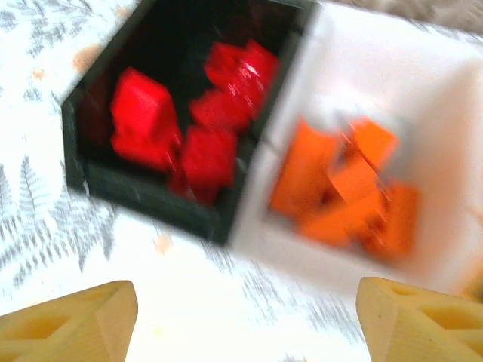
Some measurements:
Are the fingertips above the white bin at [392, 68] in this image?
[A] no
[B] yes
A
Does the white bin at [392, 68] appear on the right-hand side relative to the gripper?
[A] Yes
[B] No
A
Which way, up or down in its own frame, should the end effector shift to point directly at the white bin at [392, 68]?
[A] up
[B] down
A
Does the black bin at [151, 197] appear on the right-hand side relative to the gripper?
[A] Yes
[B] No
B
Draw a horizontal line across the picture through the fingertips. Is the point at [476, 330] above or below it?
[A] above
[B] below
B
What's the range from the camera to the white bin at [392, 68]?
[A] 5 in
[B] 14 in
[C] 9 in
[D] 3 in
C
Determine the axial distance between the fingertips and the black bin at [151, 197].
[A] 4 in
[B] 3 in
A
